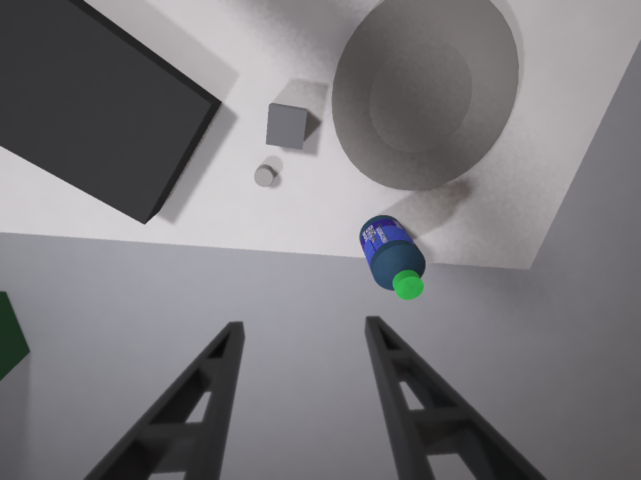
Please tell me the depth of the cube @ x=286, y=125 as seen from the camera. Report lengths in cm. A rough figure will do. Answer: ~33 centimetres
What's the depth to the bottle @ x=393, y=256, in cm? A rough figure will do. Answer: ~34 centimetres
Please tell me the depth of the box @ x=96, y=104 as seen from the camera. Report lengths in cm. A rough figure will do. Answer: ~31 centimetres
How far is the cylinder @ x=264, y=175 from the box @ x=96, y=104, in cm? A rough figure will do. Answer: ~18 centimetres
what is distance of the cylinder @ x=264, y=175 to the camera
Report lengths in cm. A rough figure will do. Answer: ~37 centimetres
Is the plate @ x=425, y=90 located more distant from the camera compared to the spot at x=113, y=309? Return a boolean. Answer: False
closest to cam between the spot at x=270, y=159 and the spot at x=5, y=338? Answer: The spot at x=270, y=159
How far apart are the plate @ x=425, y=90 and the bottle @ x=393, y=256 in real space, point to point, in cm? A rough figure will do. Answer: ~20 centimetres
